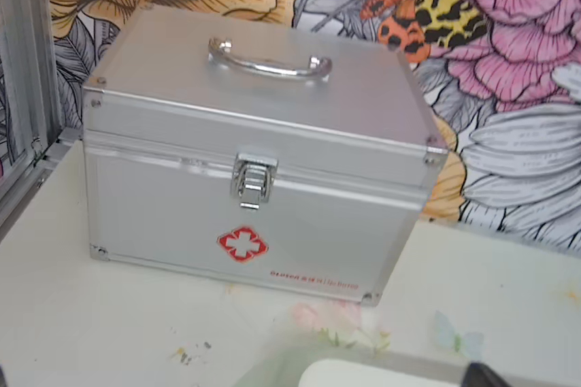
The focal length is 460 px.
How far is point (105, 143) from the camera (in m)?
0.33
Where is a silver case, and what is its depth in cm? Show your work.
Position in the image: (181, 115)
Opposite edges: (84, 124), (434, 183)
Size in the image = √((434 - 84)² + (183 - 124)²) = 355 px
Actual size ≈ 24.6 cm
Depth = focal length · actual size / size in the image = 460 · 24.6 / 355 = 31.9 cm
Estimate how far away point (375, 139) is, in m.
0.30
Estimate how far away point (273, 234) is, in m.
0.36
